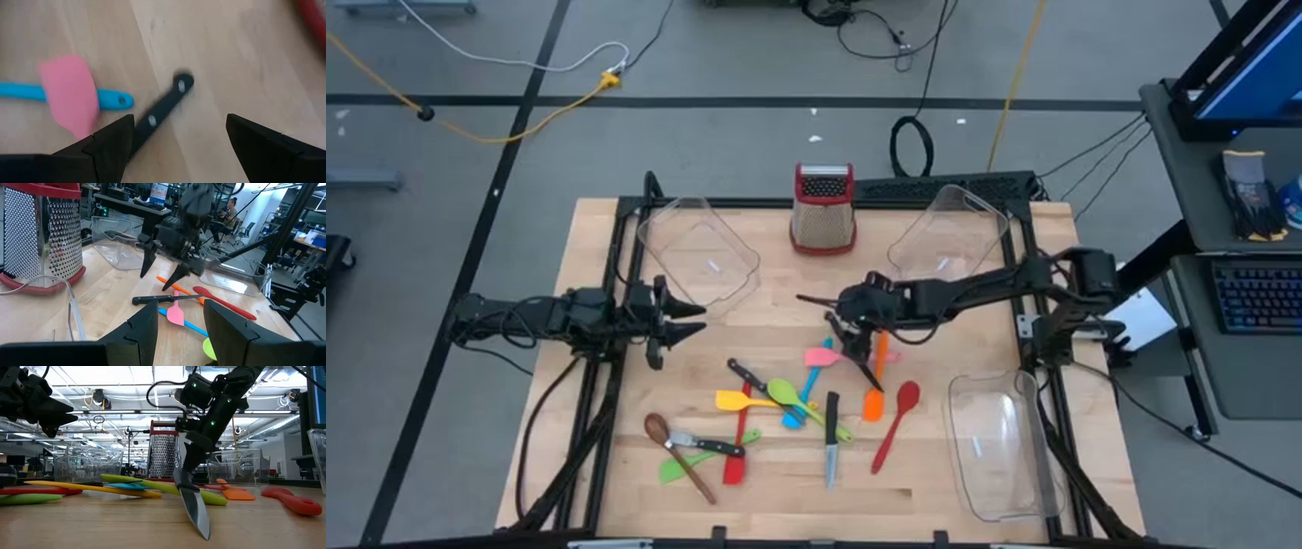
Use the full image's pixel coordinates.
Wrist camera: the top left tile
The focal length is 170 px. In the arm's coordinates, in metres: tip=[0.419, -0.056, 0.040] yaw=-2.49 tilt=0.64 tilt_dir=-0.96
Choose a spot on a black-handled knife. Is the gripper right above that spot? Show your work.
Black-handled knife: pixel (162, 113)
Where the gripper would land: (174, 125)
Gap right in the image ~ -0.011 m
Gap up in the image ~ 0.009 m
Image right, in the arm's axes = (cos(yaw), sin(yaw)) = (cos(-2.49), sin(-2.49)) = (-0.795, -0.606)
Image up, in the arm's axes = (-sin(yaw), cos(yaw)) = (0.606, -0.795)
Move = gap right * image right + gap up * image up = -0.011 * (-0.795, -0.606) + 0.009 * (0.606, -0.795) = (0.014, 0.000) m
Goal = tip + move = (0.419, -0.056) + (0.014, 0.000) = (0.433, -0.056) m
Length of the move = sqrt(0.014**2 + 0.000**2) = 0.014 m
Lined up (within 0.02 m)? 0.014 < 0.02, so yes
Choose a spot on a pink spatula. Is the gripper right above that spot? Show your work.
Pink spatula: pixel (70, 91)
Where the gripper would land: (174, 125)
Gap right in the image ~ -0.087 m
Gap up in the image ~ 0.025 m
Image right, in the arm's axes = (cos(yaw), sin(yaw)) = (cos(-2.49), sin(-2.49)) = (-0.795, -0.606)
Image up, in the arm's axes = (-sin(yaw), cos(yaw)) = (0.606, -0.795)
Move = gap right * image right + gap up * image up = -0.087 * (-0.795, -0.606) + 0.025 * (0.606, -0.795) = (0.084, 0.033) m
Goal = tip + move = (0.419, -0.056) + (0.084, 0.033) = (0.503, -0.023) m
Length of the move = sqrt(0.084**2 + 0.033**2) = 0.090 m
Lined up (within 0.02 m)? 0.090 >= 0.02, so no
